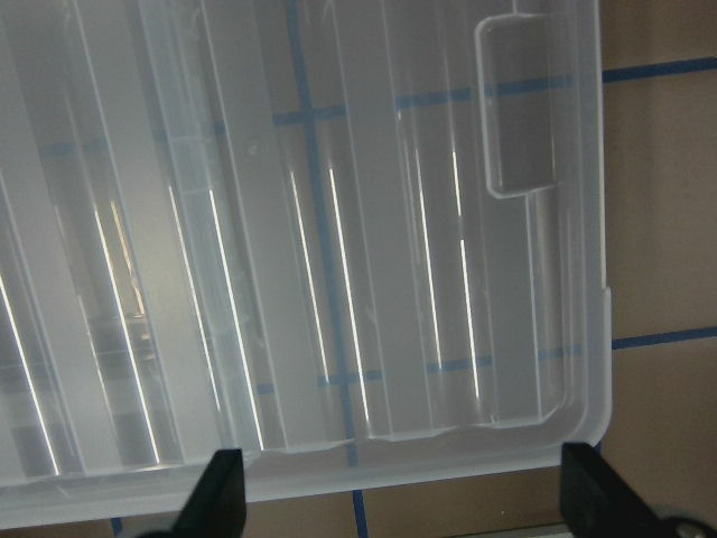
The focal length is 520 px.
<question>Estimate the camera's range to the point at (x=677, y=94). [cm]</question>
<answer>Roughly 43.4 centimetres from the viewpoint.</answer>
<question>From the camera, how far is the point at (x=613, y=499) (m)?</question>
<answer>It's 0.116 metres away.</answer>
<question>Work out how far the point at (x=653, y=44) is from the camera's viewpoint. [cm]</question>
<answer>It's roughly 42.4 centimetres from the lens.</answer>
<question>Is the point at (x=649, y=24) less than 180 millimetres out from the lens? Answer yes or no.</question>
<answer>No.</answer>
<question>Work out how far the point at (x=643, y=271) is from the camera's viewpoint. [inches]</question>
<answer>Estimated at 18.6 inches.</answer>
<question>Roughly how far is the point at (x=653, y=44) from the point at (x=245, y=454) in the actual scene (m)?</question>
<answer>I get 0.467 metres.</answer>
